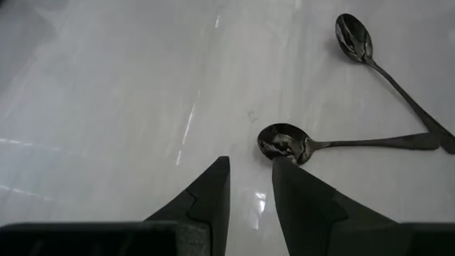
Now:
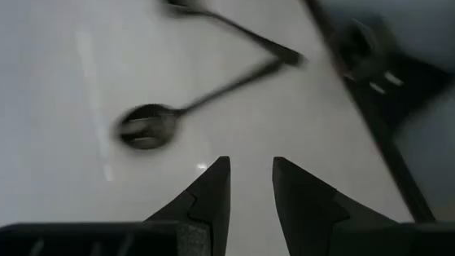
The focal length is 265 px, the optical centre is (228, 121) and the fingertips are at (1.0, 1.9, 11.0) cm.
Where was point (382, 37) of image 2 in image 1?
out of view
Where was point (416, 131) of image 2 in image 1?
out of view
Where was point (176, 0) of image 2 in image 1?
[348, 45]
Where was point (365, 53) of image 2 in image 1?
out of view
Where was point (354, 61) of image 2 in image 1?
out of view
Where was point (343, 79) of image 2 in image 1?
out of view
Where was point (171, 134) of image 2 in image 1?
[305, 160]
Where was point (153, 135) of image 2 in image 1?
[294, 155]
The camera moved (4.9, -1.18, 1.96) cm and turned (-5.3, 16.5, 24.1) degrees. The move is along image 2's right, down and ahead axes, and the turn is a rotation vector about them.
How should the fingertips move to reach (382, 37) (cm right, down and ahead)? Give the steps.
Same point in image 1: out of view, so can't triangulate
Estimated depth ≈ 22.8 cm
Right of the camera ≈ 13.4 cm
Down from the camera ≈ -7.3 cm
From the fingertips = (right, down, depth) - fingertips = (13.4, -7.3, 22.8) - (1.0, 1.9, 11.0) = (12.4, -9.2, 11.8) cm
Between the fingers? no
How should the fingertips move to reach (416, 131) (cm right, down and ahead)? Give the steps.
Same point in image 1: out of view, so can't triangulate
Estimated depth ≈ 25.3 cm
Right of the camera ≈ 18.2 cm
Down from the camera ≈ 1.0 cm
From the fingertips = (right, down, depth) - fingertips = (18.2, 1.0, 25.3) - (1.0, 1.9, 11.0) = (17.2, -0.9, 14.3) cm
Between the fingers? no
